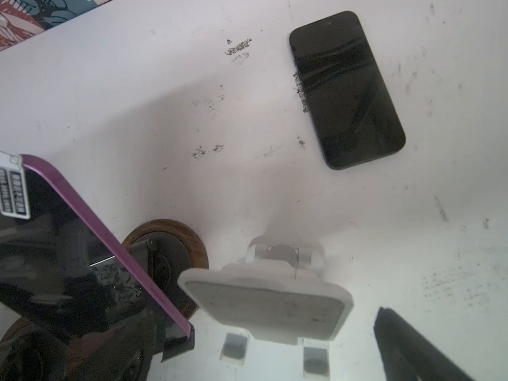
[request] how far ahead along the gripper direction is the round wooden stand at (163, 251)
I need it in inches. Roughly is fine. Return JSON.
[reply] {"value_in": 4}
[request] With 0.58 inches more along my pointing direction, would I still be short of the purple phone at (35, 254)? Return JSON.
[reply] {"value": true}
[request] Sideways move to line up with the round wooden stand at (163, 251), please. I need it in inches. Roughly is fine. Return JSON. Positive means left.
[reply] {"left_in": 4}
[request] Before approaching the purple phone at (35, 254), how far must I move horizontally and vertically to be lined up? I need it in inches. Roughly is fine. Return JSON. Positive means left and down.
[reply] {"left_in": 4, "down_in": 0}
